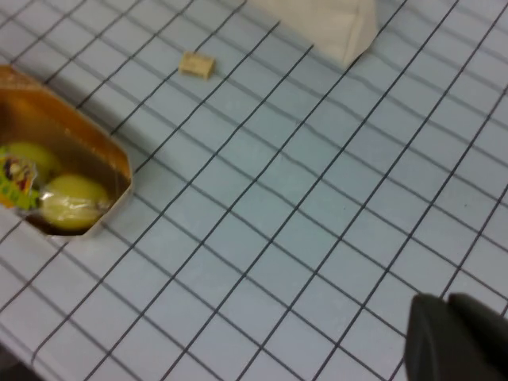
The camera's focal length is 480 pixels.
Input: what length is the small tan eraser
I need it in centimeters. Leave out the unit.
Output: 3.5
